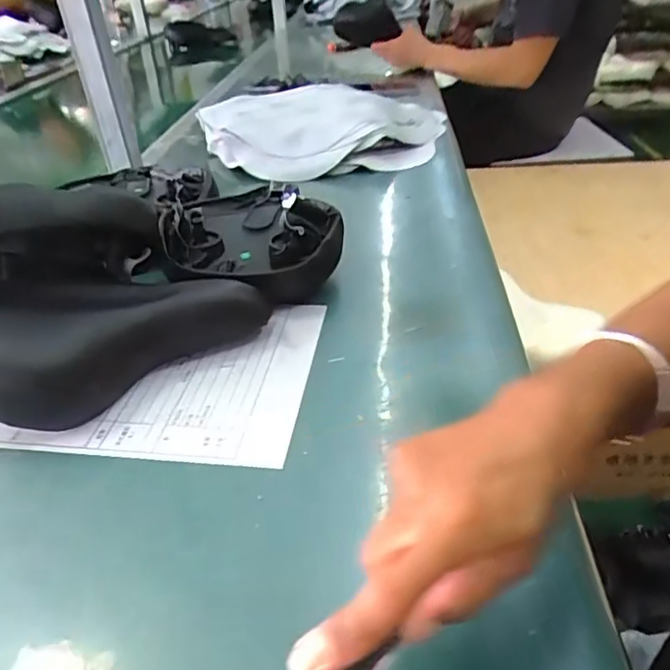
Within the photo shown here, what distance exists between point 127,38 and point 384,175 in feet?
4.899

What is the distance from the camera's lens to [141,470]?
1.306ft

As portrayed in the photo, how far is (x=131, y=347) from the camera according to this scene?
456 mm

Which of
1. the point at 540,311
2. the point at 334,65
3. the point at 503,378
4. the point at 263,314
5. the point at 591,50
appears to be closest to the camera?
the point at 503,378

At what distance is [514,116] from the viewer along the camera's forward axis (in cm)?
135.9

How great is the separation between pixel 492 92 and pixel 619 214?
16.44 inches

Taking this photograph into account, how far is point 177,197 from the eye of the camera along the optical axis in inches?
25.45

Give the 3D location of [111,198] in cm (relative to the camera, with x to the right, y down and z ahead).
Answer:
(-19.6, -11.9, 50.2)

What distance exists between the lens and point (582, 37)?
4.509ft

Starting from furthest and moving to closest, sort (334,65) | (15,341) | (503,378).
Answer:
(334,65)
(503,378)
(15,341)

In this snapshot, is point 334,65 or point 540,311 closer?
point 540,311

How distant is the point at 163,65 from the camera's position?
205.5 centimetres

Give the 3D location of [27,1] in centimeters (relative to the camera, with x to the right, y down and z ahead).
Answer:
(-91.2, -98.7, 169.9)

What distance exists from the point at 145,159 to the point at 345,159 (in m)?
0.341

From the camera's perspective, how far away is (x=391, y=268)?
921mm

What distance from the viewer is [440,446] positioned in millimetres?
255

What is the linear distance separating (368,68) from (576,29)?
2.058 feet

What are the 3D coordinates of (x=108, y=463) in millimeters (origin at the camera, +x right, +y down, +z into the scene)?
(-160, 91, 406)

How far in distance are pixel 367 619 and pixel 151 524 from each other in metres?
0.200

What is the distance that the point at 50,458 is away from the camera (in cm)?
41.1

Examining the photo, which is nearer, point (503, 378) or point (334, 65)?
point (503, 378)

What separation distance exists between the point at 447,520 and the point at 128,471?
26.2cm

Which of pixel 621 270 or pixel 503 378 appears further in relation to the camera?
pixel 621 270
